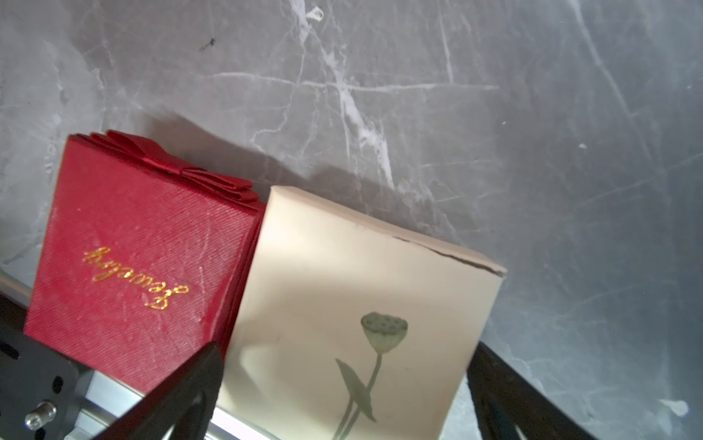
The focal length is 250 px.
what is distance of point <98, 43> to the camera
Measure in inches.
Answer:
5.0 inches, roughly.
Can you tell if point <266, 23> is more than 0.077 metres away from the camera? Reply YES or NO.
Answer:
YES
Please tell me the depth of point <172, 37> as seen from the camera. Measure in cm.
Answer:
Point <172, 37> sits about 12.4 centimetres away.
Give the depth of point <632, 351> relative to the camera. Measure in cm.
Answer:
It's roughly 11.8 centimetres from the lens.
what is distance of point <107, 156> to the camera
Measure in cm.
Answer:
Close to 9.5 centimetres.
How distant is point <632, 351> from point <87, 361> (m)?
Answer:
They're about 0.247 metres apart.
